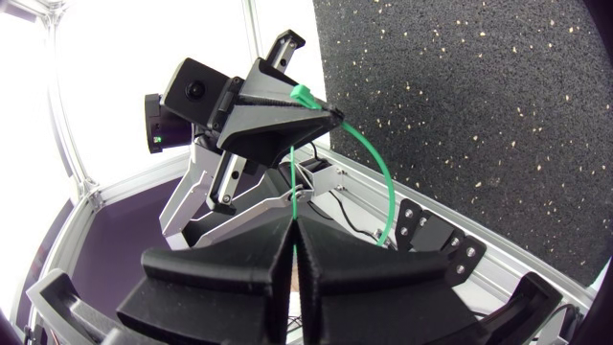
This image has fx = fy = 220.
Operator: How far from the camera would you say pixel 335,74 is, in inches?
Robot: around 15 in
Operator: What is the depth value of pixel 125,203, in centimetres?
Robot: around 150 cm
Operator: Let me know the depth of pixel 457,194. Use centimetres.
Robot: around 24 cm
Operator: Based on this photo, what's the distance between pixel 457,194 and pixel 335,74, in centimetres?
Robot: around 30 cm
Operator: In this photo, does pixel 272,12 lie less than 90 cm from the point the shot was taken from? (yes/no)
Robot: yes
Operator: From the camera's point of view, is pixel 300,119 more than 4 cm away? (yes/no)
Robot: yes
